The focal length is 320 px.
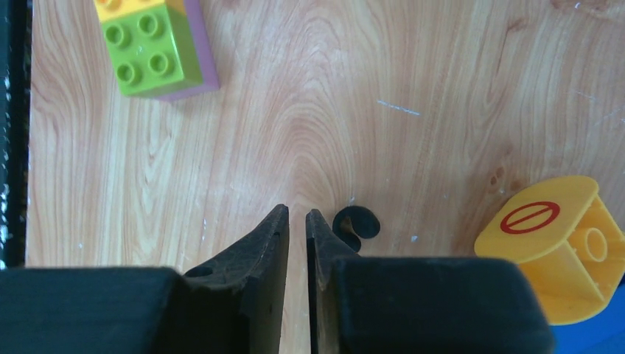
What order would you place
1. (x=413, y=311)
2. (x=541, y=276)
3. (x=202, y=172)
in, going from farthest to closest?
(x=202, y=172), (x=541, y=276), (x=413, y=311)

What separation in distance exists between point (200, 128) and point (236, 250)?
0.106 metres

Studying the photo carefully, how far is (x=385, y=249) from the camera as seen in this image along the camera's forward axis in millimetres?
177

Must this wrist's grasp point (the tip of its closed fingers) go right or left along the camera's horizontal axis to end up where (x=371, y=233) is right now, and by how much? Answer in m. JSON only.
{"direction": "right", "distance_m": 0.040}

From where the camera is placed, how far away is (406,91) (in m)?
0.162

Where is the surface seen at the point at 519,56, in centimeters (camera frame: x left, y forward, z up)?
(-10.3, 15.3, 5.8)

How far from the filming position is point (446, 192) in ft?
0.550

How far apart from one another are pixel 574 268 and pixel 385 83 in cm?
11.1

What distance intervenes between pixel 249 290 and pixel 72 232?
0.644 feet

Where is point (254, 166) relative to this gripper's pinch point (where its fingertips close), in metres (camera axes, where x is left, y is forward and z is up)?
(0.025, 0.029, 0.023)

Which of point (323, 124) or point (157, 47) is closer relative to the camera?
point (157, 47)

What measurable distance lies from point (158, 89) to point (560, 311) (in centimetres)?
19.3

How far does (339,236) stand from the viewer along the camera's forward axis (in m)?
0.176

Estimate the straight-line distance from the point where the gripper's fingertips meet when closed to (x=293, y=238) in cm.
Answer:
3.8

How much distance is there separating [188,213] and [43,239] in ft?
0.337

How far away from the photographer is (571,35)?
0.488 feet

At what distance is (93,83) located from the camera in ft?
0.594

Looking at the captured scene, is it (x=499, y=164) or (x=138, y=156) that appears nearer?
(x=499, y=164)

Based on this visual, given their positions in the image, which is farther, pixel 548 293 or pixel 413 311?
pixel 548 293

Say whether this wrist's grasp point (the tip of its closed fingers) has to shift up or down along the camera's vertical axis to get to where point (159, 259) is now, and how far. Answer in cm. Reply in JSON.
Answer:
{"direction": "down", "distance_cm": 3.4}

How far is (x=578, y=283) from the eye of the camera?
12.0 cm

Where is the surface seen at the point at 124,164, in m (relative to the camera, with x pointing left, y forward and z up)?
(0.110, 0.187, 0.007)

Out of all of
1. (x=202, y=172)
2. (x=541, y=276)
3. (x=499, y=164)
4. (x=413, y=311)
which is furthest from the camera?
(x=202, y=172)

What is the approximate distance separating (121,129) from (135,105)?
1.7 centimetres

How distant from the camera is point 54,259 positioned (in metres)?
0.204

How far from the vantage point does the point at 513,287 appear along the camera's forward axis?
0.032 metres

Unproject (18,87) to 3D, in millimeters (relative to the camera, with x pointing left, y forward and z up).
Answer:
(176, 189, 53)
